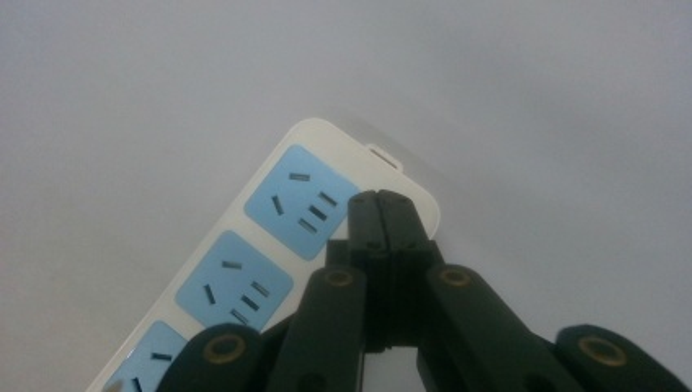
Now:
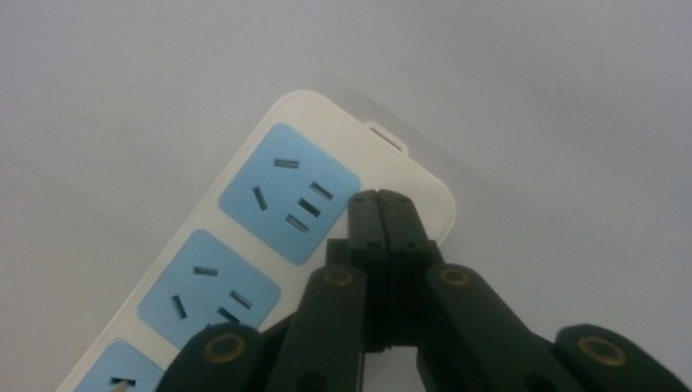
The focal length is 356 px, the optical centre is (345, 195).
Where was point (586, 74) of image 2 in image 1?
[556, 103]
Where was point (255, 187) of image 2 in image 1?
[274, 196]
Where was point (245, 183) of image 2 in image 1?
[266, 193]
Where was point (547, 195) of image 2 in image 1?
[525, 207]
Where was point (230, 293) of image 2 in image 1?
[252, 283]
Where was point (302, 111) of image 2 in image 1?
[313, 135]
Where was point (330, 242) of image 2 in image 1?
[330, 243]
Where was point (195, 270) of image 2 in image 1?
[223, 264]
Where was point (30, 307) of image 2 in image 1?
[81, 300]
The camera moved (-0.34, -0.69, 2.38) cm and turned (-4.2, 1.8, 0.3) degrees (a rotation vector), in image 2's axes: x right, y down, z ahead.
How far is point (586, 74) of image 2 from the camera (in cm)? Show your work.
Match in image 1: (556, 103)
Lens distortion: small
With the camera's turn undone = (556, 103) rotated by (4.2, -1.8, -0.3) degrees = (545, 75)
Shift in x = 545 - 586 = -41 px
Pixels from centre = 545 - 345 = 200 px
Depth = (focal length * move right - pixels from centre * move ahead) / shift = (356 * (-0.34) - 200 * 2.38) / (-41) = (-121.04 - 476) / (-41) = -597.04 / (-41) = 14.6 cm
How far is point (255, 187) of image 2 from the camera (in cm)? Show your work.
Match in image 1: (274, 196)
Lens distortion: small
With the camera's turn undone = (274, 196) rotated by (4.2, -1.8, -0.3) degrees = (262, 170)
Shift in y = 170 - 187 = -17 px
Pixels from centre = 170 - 195 = -25 px
Depth = (focal length * move down - pixels from centre * move ahead) / shift = (356 * (-0.69) - (-25) * 2.38) / (-17) = (-245.64 - (-59.5)) / (-17) = -186.14 / (-17) = 10.9 cm
